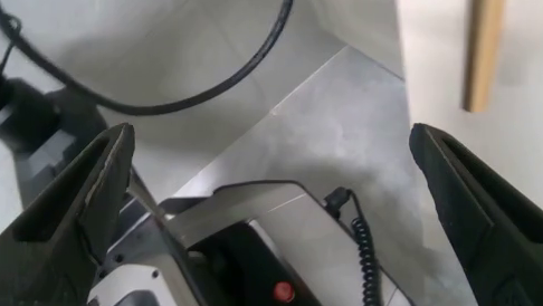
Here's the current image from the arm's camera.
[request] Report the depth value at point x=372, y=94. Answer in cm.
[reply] 87.9 centimetres
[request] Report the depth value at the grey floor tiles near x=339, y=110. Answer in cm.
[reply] 89.4 centimetres
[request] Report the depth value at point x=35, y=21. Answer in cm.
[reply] 55.4 centimetres
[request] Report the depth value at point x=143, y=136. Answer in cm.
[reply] 81.2 centimetres
